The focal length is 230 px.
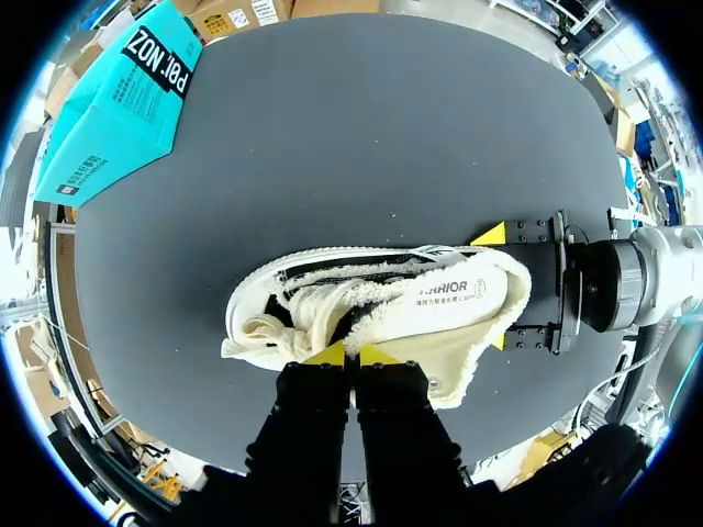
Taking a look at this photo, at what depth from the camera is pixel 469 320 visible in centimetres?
15.5

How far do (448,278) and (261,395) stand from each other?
0.223 m

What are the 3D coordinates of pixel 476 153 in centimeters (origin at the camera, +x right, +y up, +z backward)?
(12.9, 11.1, -20.3)

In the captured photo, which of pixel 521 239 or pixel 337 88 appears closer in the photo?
pixel 521 239

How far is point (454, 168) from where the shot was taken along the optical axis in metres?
0.203

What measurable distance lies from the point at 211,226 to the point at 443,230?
8.99 inches

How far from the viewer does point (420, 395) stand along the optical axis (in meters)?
0.069

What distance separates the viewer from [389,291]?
5.38 inches

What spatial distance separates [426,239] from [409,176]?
62 mm

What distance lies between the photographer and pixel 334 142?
203mm

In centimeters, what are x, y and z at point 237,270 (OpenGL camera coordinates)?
(-11.2, -1.3, -20.5)

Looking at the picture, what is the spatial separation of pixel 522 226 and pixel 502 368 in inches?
6.46

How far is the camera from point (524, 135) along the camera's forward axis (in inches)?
8.00

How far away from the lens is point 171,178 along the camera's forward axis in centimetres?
20.3

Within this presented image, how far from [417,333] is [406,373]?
69 millimetres

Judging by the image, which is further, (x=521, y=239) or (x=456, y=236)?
(x=456, y=236)

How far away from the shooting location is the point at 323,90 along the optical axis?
0.202 meters

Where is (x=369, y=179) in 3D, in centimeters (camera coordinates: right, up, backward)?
(1.4, 7.1, -20.3)

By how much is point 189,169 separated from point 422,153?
0.835ft

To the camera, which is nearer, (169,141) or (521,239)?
(521,239)

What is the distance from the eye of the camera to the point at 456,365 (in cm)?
11.7
